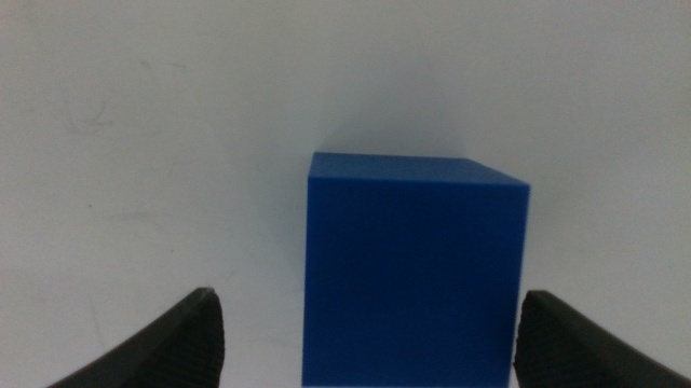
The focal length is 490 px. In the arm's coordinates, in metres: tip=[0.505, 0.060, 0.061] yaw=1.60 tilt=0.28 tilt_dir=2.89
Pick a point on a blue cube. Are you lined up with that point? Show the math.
Blue cube: pixel (416, 268)
Going straight down, the gripper lands at: (368, 327)
Gap right in the picture ≈ 0.011 m
Gap up in the picture ≈ 0.015 m
Picture right, in the arm's axes = (cos(yaw), sin(yaw)) = (cos(1.60), sin(1.60)) = (-0.029, 1.000)
Picture up, in the arm's axes = (-sin(yaw), cos(yaw)) = (-1.000, -0.029)
Move = gap right × picture right + gap up × picture up = 0.011 × (-0.029, 1.000) + 0.015 × (-1.000, -0.029) = (-0.015, 0.011) m
Target = tip + move = (0.505, 0.060) + (-0.015, 0.011) = (0.490, 0.071) m
Distance to move = √((-0.015)² + 0.011²) = 0.019 m
Lined up (within 0.02 m)? 0.019 < 0.02, so yes
